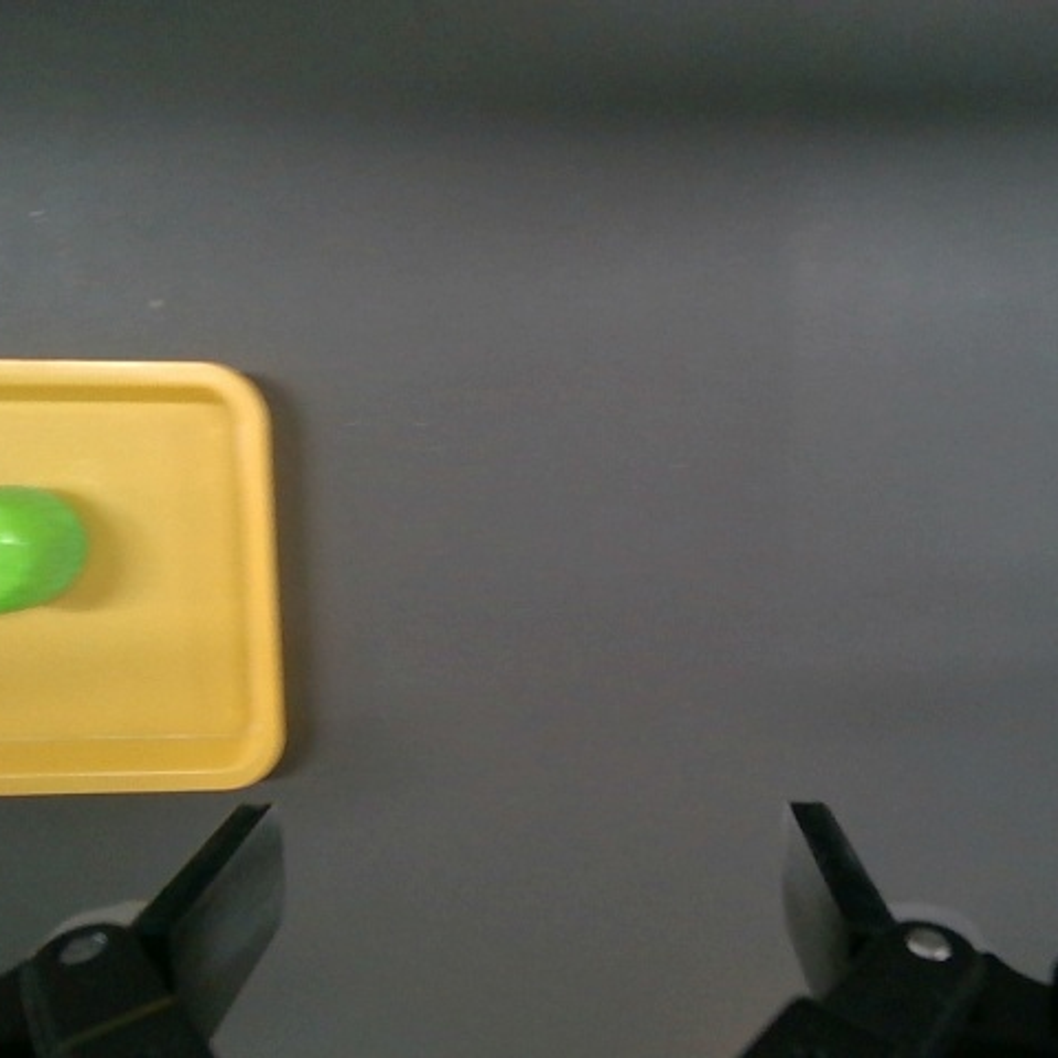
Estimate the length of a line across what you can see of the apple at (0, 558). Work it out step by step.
Real size ≈ 7.2 cm
Endpoints: (0, 488), (0, 613)
Size in the image = 613 - 488 = 125 px
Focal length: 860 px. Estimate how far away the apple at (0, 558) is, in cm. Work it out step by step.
Distance = focal length * real size / size in the image = 860 * 7.2 / 125 = 49.5 cm
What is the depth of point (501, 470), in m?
0.547
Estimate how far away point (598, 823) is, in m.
0.591
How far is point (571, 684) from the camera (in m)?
0.574
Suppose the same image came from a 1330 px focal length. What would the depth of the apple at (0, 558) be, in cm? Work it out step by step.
Distance = focal length * real size / size in the image = 1330 * 7.2 / 125 = 76.6 cm
